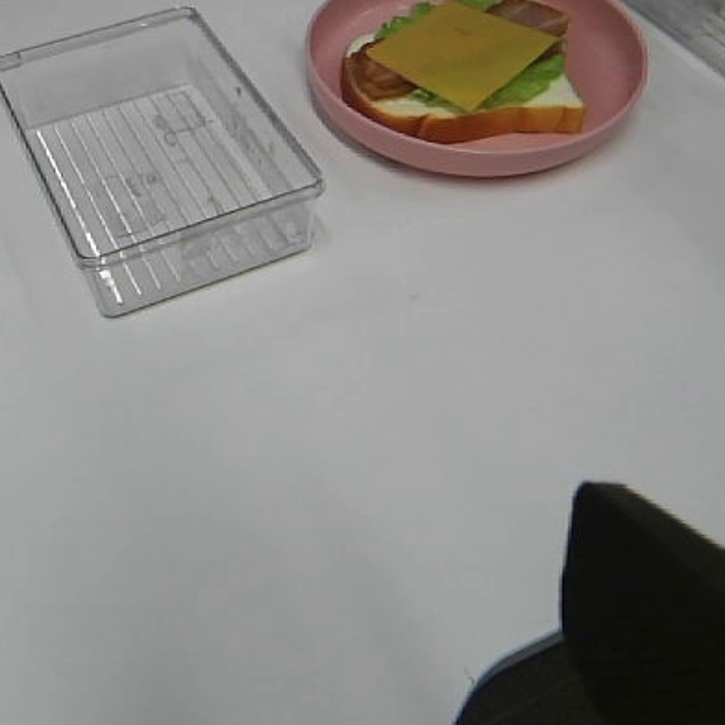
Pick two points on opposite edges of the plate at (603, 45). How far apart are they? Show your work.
Real span ≈ 20.2 cm
Edge pixels: (307, 67), (646, 67)
Apparent span = 646 - 307 = 339 px
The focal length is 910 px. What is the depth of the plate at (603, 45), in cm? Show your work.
Distance from the camera = focal length * real span / apparent span = 910 * 20.2 / 339 = 54.2 cm
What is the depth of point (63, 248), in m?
0.506
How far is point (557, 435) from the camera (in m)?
0.417
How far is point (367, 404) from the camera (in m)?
0.431
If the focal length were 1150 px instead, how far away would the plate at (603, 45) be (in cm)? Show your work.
Distance from the camera = focal length * real span / apparent span = 1150 * 20.2 / 339 = 68.5 cm
